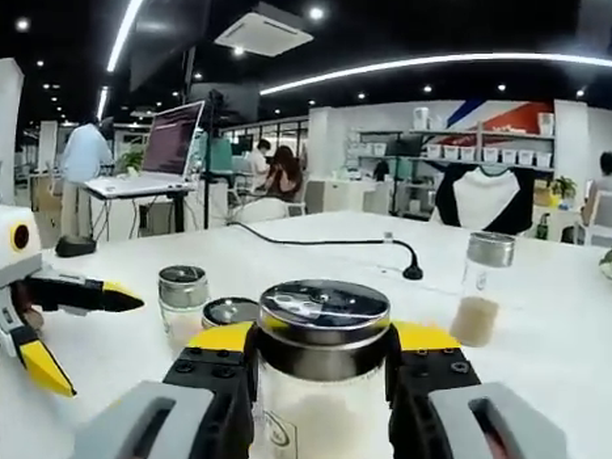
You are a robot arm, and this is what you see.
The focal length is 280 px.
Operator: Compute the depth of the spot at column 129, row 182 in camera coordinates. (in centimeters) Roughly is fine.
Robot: Approximately 68 centimeters.
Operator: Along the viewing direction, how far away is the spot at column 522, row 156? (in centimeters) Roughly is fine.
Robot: Depth: 338 centimeters.
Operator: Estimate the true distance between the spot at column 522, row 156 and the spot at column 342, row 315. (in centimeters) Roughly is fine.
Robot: Just about 494 centimeters.
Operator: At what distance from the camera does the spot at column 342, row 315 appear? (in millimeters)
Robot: It's about 98 millimeters away.
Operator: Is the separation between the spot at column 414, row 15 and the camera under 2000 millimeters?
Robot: no
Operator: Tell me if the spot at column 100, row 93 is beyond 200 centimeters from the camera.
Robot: yes
